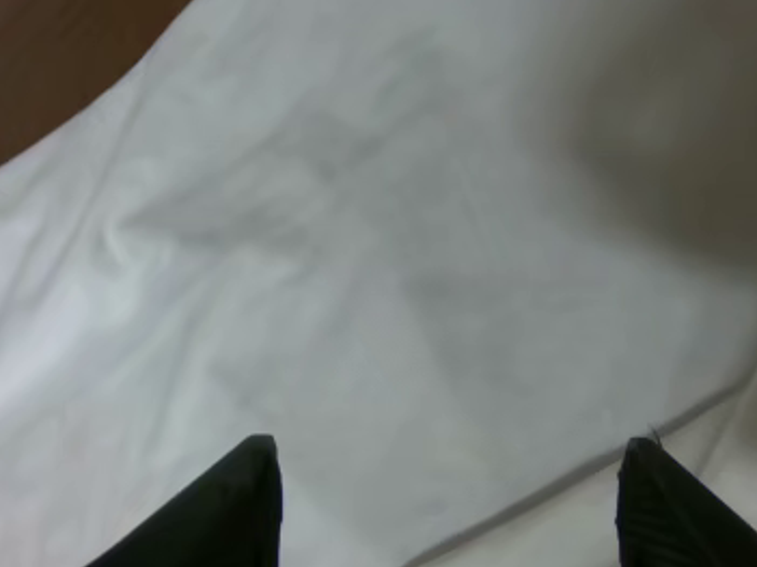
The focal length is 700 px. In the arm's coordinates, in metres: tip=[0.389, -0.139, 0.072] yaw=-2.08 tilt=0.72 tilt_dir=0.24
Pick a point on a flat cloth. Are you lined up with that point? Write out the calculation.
Flat cloth: at (479, 175)
Where the gripper would land, going straight down: (627, 407)
Error right in the picture ≈ -0.038 m
Error up in the picture ≈ 0.058 m
Picture right, in the arm's axes = (cos(yaw), sin(yaw)) = (cos(-2.08), sin(-2.08)) = (-0.487, -0.873)
Picture up, in the arm's axes = (-sin(yaw), cos(yaw)) = (0.873, -0.487)
Move = error right · picture right + error up · picture up = -0.038 · (-0.487, -0.873) + 0.058 · (0.873, -0.487) = (0.069, 0.005) m
Target = tip + move = (0.389, -0.139) + (0.069, 0.005) = (0.458, -0.134) m
Distance to move = √(0.069² + 0.005²) = 0.069 m
Lined up (within 0.02 m)? 0.069 ≥ 0.02, so no
